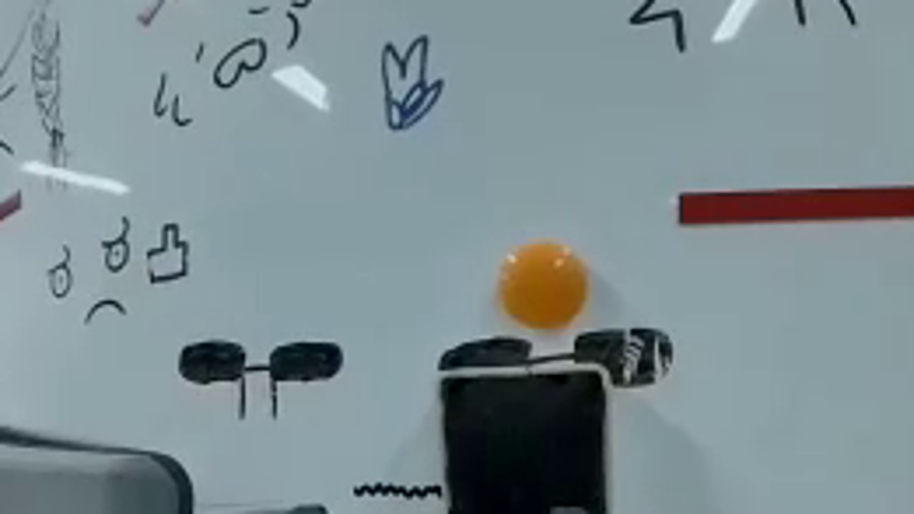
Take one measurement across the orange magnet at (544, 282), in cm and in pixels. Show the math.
Real size ~ 2.9 cm
Opposite edges: (544, 243), (544, 330)
Size in the image = 330 - 243 = 87 px
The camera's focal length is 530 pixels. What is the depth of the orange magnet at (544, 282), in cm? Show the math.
Distance = focal length * real size / size in the image = 530 * 2.9 / 87 = 17.7 cm
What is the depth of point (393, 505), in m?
0.19
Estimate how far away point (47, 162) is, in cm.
25.7
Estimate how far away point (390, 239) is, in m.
0.20
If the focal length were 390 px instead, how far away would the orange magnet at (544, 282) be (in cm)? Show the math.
Distance = focal length * real size / size in the image = 390 * 2.9 / 87 = 13.0 cm
